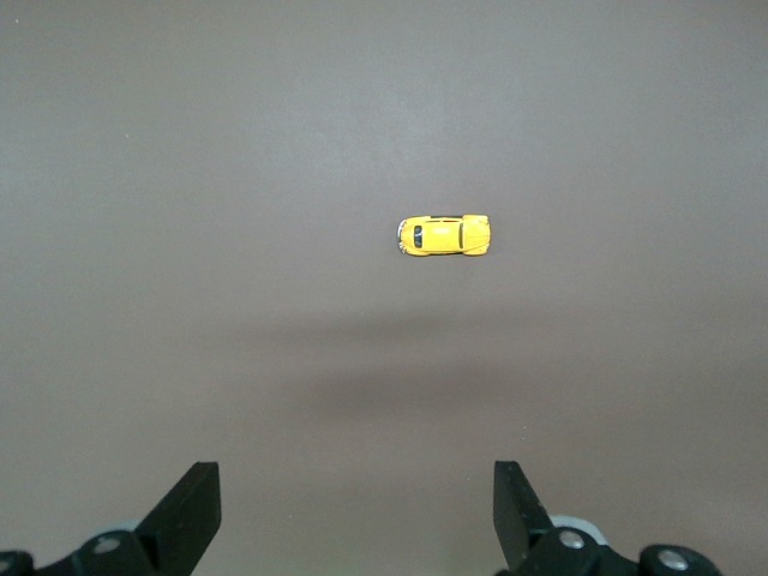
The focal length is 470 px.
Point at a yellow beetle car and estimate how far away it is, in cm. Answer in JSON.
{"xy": [423, 234], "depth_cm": 54.1}
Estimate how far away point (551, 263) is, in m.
0.57
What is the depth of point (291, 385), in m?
0.61
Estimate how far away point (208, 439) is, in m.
0.63
